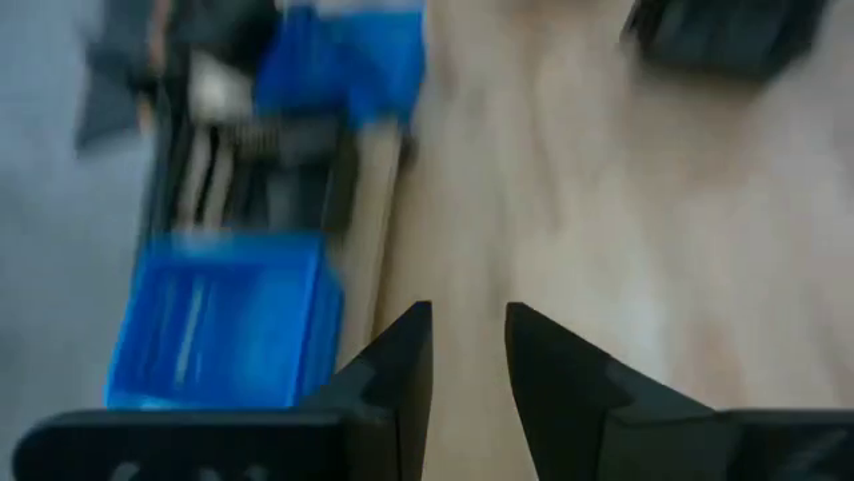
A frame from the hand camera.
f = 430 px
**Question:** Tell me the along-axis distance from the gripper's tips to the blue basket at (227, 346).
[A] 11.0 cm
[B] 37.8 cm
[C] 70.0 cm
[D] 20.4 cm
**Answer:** D

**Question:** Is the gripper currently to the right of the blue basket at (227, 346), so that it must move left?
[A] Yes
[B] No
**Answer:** A

